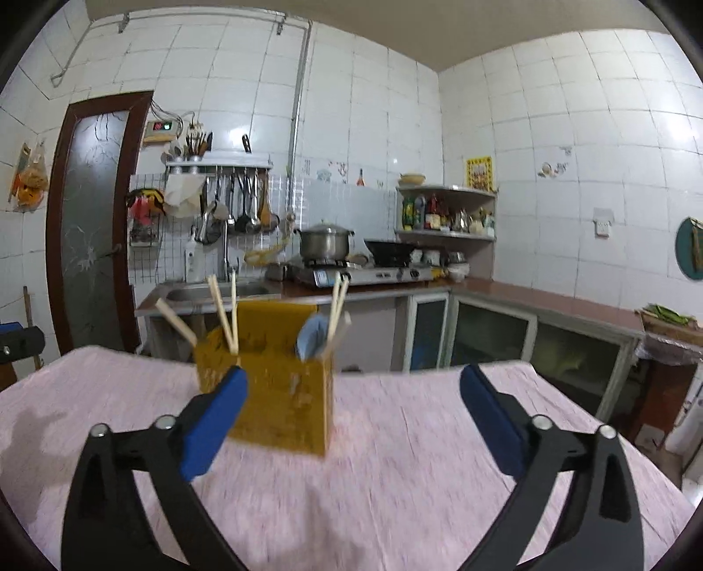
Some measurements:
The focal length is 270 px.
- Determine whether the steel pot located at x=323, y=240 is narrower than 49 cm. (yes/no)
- Yes
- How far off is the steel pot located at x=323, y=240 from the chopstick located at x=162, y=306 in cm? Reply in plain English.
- It's about 106.8 cm.
